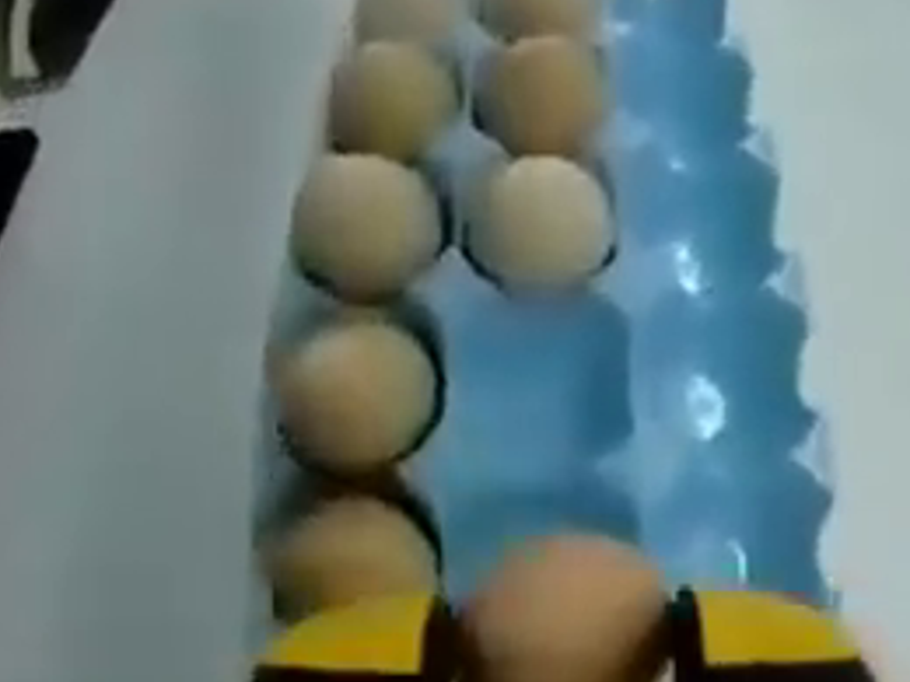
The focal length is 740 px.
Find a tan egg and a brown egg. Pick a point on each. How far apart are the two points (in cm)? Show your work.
Tan egg: pixel (540, 89), depth ≈ 21.0 cm
Brown egg: pixel (565, 645), depth ≈ 9.3 cm
Gap in the image plane ≈ 10.3 cm
Depth gap = 21.0 − 9.3 = 11.7 cm
Total distance = √(gap in the image plane² + depth gap²) = √(10.3² + 11.7²) = 15.6 cm
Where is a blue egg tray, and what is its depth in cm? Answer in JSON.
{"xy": [628, 403], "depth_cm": 17.6}
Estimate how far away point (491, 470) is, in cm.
17.1
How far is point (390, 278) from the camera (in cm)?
18.8
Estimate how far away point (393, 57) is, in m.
0.211
